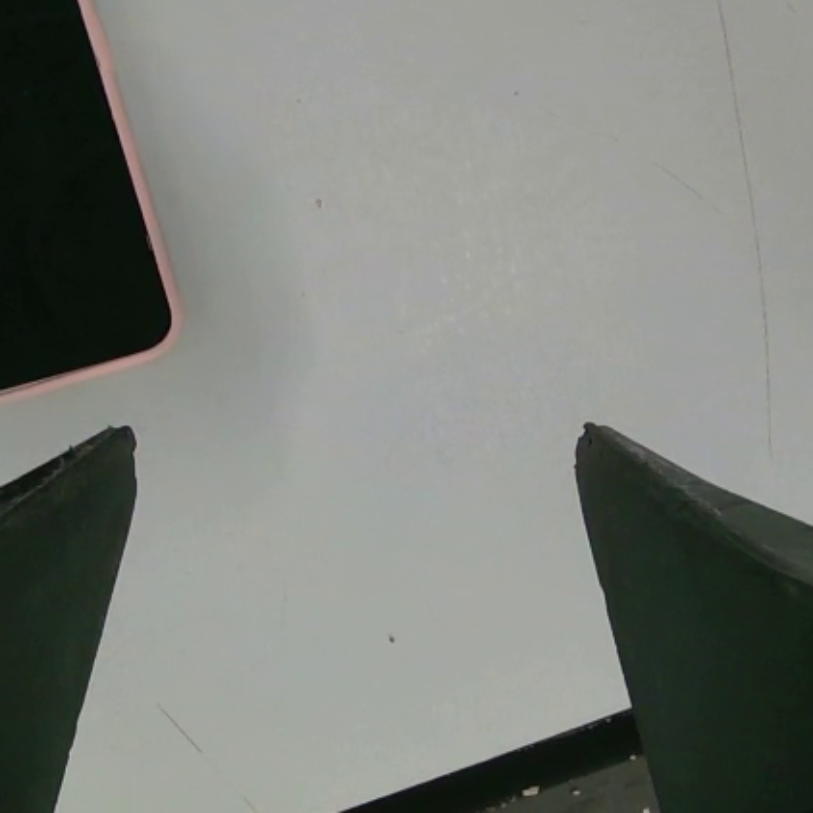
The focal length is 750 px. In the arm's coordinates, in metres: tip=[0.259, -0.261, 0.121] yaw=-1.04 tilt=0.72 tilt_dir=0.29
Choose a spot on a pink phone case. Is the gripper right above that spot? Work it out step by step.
Pink phone case: pixel (95, 24)
Going straight down, the gripper lands at: (294, 341)
Gap right in the picture ≈ -0.056 m
Gap up in the picture ≈ 0.098 m
Picture right, in the arm's axes = (cos(yaw), sin(yaw)) = (cos(-1.04), sin(-1.04)) = (0.506, -0.862)
Picture up, in the arm's axes = (-sin(yaw), cos(yaw)) = (0.862, 0.506)
Move = gap right × picture right + gap up × picture up = -0.056 × (0.506, -0.862) + 0.098 × (0.862, 0.506) = (0.056, 0.098) m
New position = tip + move = (0.259, -0.261) + (0.056, 0.098) = (0.315, -0.163) m
Distance to move = √(0.056² + 0.098²) = 0.113 m
Lined up (within 0.02 m)? 0.113 ≥ 0.02, so no
